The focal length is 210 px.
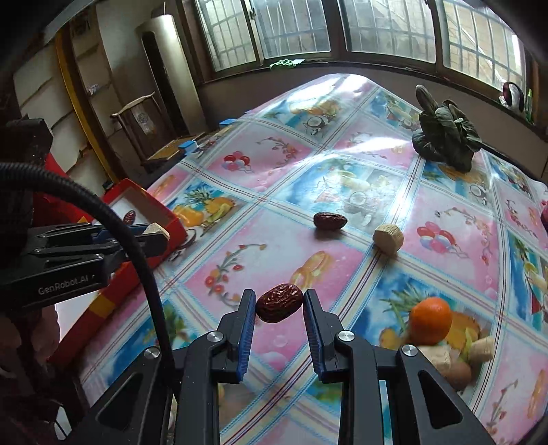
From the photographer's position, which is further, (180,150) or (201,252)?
(180,150)

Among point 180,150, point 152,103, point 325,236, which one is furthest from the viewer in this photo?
point 152,103

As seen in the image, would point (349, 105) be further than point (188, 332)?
Yes

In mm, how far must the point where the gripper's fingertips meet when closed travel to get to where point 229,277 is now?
76

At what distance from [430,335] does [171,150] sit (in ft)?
5.531

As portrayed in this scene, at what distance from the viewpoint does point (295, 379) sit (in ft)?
0.407

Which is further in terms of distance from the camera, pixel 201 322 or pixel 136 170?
pixel 136 170

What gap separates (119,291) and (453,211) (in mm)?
394

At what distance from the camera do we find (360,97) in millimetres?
346

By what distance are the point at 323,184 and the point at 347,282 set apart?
0.450ft

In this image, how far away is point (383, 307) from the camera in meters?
0.145

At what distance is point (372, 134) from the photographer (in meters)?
0.315

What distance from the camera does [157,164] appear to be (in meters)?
1.315

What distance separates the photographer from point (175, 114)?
1.438 meters

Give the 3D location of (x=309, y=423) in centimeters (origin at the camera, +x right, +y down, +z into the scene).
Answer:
(2.3, 12.0, 10.1)

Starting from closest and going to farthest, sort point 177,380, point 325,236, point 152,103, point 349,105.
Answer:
1. point 177,380
2. point 325,236
3. point 349,105
4. point 152,103

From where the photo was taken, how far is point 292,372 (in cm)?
12.8

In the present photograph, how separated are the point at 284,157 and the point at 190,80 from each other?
184.8 cm

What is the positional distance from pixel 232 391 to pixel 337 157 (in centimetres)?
31.5

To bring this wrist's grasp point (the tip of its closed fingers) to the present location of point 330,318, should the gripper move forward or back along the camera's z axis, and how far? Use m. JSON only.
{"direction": "back", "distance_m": 0.039}

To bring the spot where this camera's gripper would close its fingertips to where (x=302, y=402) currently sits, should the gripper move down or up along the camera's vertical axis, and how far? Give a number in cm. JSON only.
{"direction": "down", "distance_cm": 7.0}

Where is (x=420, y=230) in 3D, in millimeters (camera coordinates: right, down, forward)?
(148, -14, 180)

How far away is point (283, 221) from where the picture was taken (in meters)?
0.224

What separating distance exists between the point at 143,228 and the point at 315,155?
0.851 ft

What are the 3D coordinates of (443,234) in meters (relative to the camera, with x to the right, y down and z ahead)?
(0.174, -0.009, 0.170)

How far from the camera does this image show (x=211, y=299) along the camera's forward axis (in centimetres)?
17.9

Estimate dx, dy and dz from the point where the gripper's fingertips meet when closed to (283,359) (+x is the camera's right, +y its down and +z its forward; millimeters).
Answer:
(4, 46, 6)
